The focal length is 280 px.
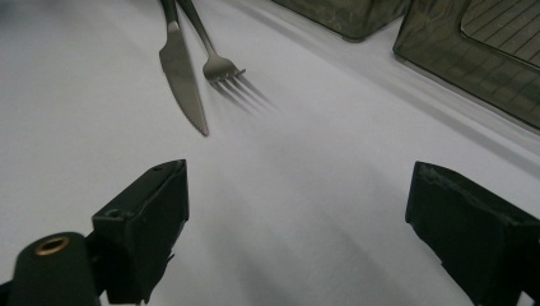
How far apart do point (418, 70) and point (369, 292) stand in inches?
5.99

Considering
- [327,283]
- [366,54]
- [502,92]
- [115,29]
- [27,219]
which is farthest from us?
[115,29]

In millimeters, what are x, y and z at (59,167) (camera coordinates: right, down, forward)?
(-119, 8, 156)

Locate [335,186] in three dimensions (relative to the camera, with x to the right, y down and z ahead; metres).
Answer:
(0.033, 0.017, 0.140)

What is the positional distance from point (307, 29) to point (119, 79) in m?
0.151

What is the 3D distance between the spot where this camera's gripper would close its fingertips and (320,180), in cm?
3.6

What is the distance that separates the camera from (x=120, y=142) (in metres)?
0.165

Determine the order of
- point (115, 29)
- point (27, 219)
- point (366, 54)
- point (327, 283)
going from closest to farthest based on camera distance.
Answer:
1. point (327, 283)
2. point (27, 219)
3. point (366, 54)
4. point (115, 29)

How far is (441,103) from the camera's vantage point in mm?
172

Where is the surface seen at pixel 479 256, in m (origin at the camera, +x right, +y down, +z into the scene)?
(0.050, 0.025, 0.066)

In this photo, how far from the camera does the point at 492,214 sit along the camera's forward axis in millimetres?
63

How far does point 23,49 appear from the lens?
232 millimetres

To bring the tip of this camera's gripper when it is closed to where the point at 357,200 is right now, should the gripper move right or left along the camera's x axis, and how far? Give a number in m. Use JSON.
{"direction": "right", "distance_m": 0.034}

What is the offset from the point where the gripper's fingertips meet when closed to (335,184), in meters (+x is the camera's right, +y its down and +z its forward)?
(0.025, 0.009, 0.029)

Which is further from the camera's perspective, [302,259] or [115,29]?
[115,29]

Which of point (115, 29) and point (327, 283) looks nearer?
point (327, 283)

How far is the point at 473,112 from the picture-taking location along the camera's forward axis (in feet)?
0.543

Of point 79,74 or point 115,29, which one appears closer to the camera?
point 79,74

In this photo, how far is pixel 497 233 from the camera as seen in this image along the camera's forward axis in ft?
0.200

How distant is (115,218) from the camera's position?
56 mm

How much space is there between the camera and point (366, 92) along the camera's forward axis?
0.592ft

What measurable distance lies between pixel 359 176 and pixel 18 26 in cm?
32.9

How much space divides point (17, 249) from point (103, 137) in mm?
70

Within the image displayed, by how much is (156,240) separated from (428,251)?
112mm

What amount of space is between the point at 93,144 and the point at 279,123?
11.2cm

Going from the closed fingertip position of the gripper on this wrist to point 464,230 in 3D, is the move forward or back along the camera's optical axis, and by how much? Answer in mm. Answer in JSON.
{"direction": "back", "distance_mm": 41}

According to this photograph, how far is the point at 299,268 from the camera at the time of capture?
0.117 meters
